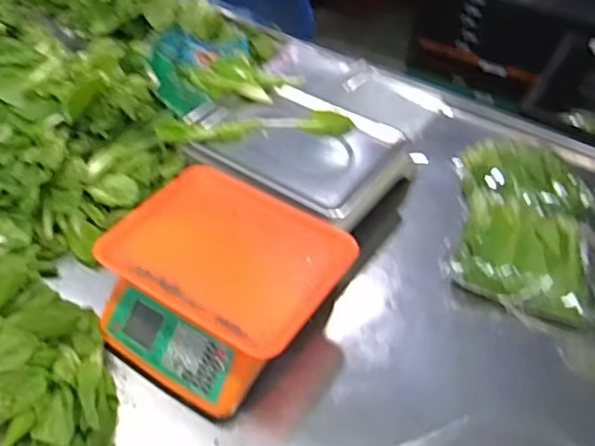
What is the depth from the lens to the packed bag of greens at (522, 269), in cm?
88.3
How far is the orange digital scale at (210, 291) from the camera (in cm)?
80.3
